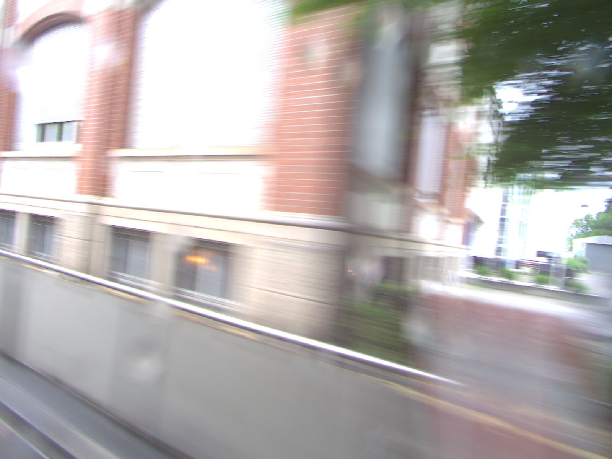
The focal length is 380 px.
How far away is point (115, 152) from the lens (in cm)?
642

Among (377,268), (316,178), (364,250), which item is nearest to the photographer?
(316,178)

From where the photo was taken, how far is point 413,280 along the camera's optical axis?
7.45m

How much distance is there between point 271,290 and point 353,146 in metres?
1.93

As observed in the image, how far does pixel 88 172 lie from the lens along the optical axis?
6576 mm

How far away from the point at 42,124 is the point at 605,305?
10221 mm

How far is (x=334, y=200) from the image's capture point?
4.34 metres

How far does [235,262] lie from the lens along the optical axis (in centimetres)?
517

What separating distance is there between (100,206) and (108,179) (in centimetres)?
47

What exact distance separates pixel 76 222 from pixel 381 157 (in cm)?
543

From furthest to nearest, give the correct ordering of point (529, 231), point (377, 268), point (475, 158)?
point (529, 231) > point (377, 268) > point (475, 158)

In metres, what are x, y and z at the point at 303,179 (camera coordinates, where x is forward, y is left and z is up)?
(4.40, 0.02, 0.56)

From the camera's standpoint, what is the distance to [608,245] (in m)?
3.54

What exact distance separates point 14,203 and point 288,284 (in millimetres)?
7208

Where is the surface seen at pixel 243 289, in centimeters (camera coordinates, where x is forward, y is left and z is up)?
(478, 80, -74)

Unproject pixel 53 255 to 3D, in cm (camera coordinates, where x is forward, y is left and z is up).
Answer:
(749, 511, -50)

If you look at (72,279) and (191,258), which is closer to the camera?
(191,258)

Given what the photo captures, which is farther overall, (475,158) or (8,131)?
(8,131)

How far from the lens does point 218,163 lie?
17.5 ft

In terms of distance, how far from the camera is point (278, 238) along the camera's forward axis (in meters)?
4.41

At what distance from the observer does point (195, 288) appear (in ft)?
17.4

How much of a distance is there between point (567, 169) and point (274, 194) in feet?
14.1
